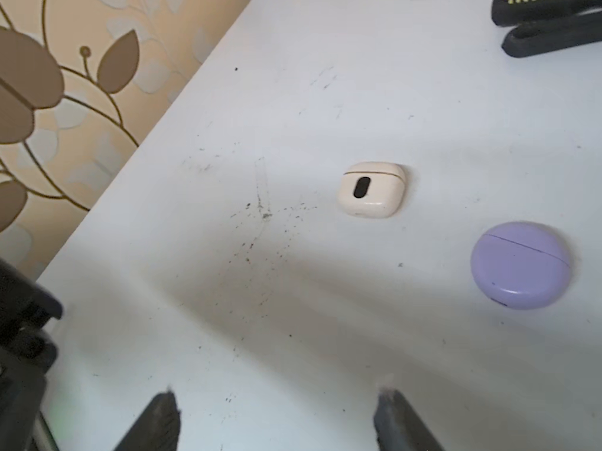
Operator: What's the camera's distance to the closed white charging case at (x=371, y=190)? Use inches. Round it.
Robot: 12in
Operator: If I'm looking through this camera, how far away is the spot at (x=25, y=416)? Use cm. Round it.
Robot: 12cm
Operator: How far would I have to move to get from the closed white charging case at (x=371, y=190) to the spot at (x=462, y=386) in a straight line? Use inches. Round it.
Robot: 5in
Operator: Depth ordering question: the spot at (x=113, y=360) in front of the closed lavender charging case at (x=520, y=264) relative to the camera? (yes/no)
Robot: no
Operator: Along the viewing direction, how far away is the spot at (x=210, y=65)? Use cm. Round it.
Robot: 65cm
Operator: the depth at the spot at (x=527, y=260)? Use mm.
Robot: 237mm
